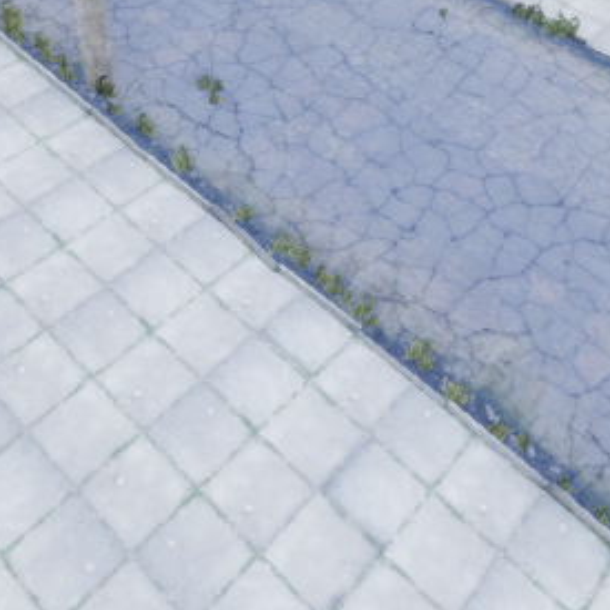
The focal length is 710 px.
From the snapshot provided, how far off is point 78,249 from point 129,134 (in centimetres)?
251

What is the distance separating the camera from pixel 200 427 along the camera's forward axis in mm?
9168

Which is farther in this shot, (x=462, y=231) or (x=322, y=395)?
(x=462, y=231)

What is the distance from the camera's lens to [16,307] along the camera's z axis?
31.8 ft

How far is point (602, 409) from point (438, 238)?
329 centimetres

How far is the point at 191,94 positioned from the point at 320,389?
6.04 meters

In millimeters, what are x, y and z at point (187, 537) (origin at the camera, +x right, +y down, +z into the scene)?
(-1356, 2572, 8478)

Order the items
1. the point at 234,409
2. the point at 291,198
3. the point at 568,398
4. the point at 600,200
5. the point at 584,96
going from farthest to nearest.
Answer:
the point at 584,96
the point at 600,200
the point at 291,198
the point at 568,398
the point at 234,409

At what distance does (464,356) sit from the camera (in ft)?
33.5

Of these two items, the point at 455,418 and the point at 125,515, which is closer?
the point at 125,515

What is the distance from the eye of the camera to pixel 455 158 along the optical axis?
1230 centimetres

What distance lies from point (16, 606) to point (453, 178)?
8.75m

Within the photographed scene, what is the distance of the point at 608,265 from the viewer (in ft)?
37.5

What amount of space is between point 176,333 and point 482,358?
14.0ft

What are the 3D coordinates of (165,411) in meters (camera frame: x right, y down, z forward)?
(-1.79, 1.29, 9.22)

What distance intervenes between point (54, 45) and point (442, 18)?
7.96 meters

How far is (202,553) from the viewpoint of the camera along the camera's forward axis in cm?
842

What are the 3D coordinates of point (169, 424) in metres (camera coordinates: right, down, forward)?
(-1.71, 1.44, 9.13)

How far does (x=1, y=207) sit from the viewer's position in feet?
34.6

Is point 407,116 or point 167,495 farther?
point 407,116

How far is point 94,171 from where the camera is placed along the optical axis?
1115 centimetres

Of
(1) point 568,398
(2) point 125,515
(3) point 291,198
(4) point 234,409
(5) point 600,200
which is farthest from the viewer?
(5) point 600,200

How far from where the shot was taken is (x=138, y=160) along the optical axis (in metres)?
11.4
